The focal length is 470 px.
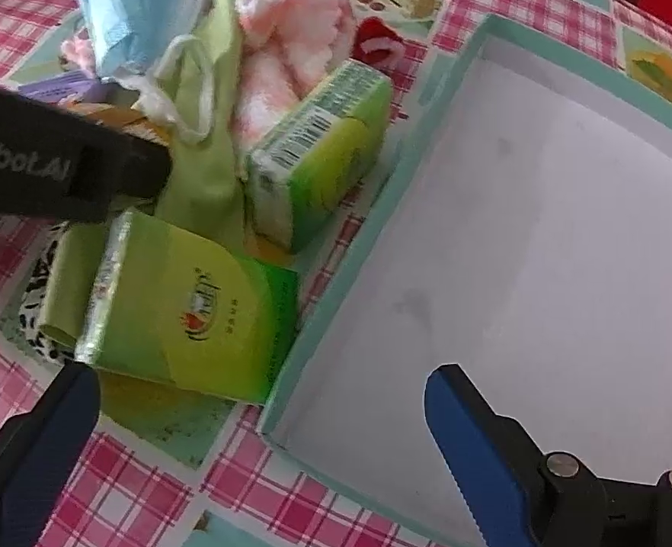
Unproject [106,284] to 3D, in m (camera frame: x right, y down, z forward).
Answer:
(-0.060, 0.004, 0.112)

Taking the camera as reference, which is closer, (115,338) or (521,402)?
(115,338)

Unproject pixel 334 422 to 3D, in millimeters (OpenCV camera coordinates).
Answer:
(0, 51, 155)

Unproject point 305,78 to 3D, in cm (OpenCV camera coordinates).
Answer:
(-1.1, -8.0, 18.1)

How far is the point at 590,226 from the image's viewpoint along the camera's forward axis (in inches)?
7.57

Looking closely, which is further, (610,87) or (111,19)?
(610,87)

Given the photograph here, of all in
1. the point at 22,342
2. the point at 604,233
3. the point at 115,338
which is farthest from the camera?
the point at 604,233

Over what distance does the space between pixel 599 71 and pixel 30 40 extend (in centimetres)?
35.7

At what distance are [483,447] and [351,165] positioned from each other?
0.383ft

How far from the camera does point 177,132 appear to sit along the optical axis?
0.541 ft

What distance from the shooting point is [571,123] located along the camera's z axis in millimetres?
218

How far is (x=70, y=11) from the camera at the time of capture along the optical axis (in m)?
0.257

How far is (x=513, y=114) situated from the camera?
0.711 ft

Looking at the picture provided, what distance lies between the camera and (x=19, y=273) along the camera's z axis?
0.574 feet

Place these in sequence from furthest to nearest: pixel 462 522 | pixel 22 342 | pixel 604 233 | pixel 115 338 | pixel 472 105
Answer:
1. pixel 472 105
2. pixel 604 233
3. pixel 22 342
4. pixel 462 522
5. pixel 115 338

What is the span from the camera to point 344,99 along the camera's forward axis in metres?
0.156

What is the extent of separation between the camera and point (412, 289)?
176mm

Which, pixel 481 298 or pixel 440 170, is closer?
pixel 481 298

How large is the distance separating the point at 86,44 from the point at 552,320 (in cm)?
26.5

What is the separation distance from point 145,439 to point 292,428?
0.174 ft

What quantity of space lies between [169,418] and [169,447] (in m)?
0.011

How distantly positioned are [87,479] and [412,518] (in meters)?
0.116

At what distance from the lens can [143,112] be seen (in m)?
0.162
